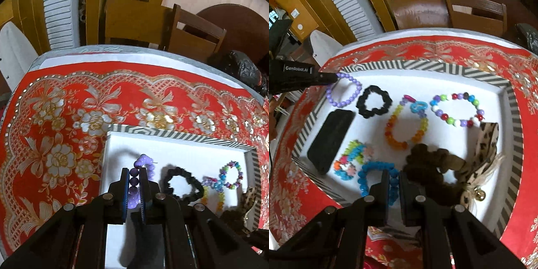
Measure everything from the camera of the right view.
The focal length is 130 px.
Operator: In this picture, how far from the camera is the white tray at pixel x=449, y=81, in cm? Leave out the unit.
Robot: 19.0
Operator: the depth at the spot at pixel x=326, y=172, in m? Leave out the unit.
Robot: 0.165
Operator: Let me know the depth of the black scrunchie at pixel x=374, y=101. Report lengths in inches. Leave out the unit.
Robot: 8.2
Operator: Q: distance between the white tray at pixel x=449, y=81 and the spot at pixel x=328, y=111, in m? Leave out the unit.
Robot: 0.246
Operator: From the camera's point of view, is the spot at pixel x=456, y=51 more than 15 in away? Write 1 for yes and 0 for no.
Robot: 0
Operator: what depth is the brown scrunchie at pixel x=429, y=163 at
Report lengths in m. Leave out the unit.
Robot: 0.129
